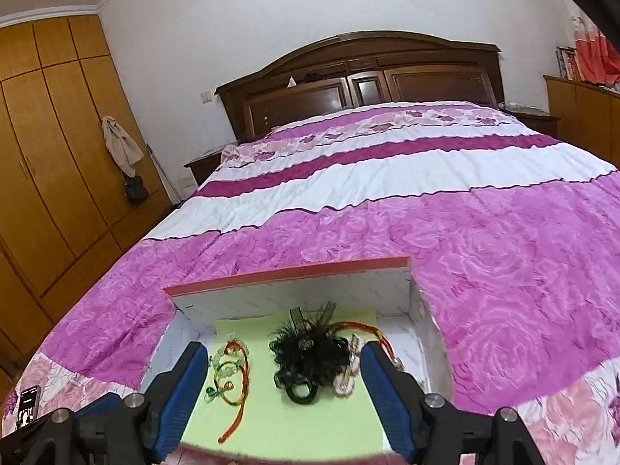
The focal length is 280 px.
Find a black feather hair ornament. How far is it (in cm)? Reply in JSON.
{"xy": [310, 355], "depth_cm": 23.2}
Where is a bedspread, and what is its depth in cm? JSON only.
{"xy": [519, 231], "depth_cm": 29.0}
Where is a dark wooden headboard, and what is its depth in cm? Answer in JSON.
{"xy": [353, 69], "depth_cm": 140.6}
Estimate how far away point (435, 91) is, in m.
1.263
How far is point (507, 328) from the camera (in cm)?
20.0
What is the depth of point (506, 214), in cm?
33.2
